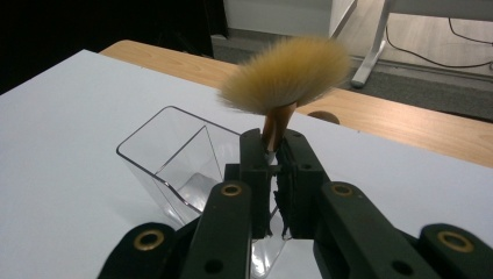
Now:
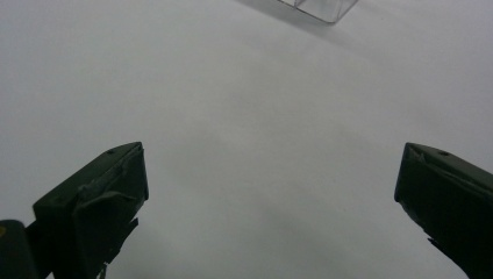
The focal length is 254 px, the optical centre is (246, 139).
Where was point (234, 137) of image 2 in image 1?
out of view
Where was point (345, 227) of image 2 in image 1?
out of view
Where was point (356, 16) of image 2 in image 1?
[289, 258]
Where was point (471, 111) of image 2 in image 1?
out of view
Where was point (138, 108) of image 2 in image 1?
out of view
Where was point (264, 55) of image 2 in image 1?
out of view
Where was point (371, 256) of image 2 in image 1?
out of view
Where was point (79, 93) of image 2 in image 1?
out of view
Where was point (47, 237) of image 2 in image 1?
on the gripper
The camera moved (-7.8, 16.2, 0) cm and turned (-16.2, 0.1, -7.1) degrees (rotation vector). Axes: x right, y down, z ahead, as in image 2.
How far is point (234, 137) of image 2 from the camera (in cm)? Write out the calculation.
Same point in image 1: out of view, so can't triangulate
Depth ≈ 18.8 cm
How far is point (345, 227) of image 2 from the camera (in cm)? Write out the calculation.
Same point in image 1: out of view, so can't triangulate
Depth ≈ 15.7 cm
